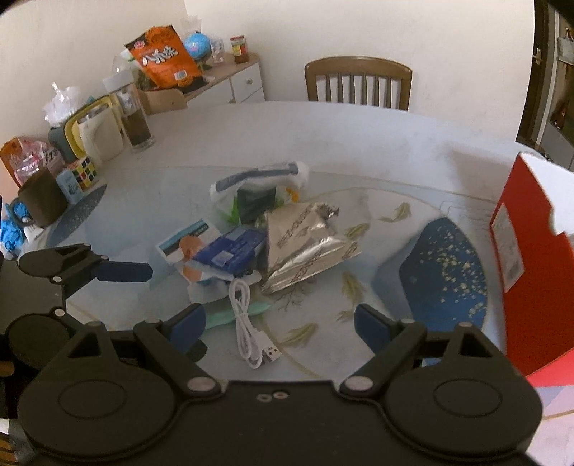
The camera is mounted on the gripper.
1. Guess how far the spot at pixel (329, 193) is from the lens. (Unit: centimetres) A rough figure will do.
Estimated at 34 centimetres.
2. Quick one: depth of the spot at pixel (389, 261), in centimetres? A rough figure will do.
26 centimetres, roughly.
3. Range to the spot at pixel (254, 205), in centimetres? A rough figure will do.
31 centimetres, roughly.
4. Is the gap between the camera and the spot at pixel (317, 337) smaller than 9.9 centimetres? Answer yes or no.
No
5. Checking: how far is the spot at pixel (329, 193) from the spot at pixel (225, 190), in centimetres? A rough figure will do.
14 centimetres or so.
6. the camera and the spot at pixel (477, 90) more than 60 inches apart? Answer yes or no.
No
